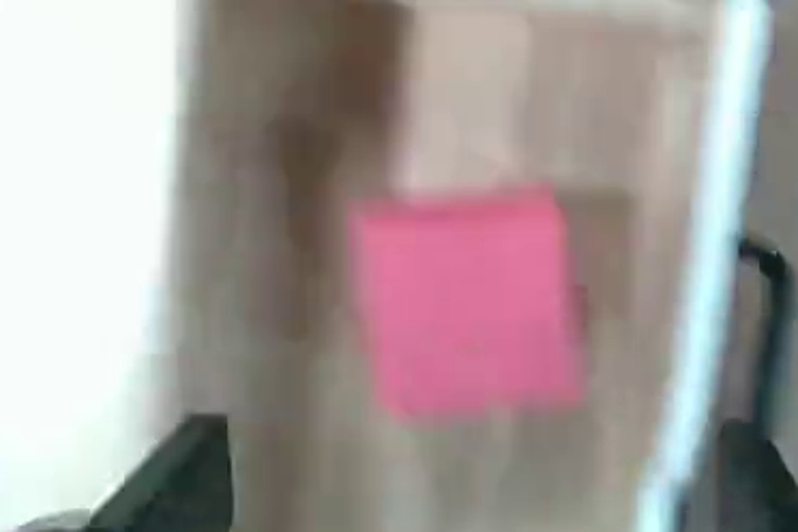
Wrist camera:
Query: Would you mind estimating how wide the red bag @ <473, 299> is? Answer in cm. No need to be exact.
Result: Around 7cm, I'd say.
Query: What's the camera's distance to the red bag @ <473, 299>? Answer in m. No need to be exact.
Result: Its depth is about 0.26m.
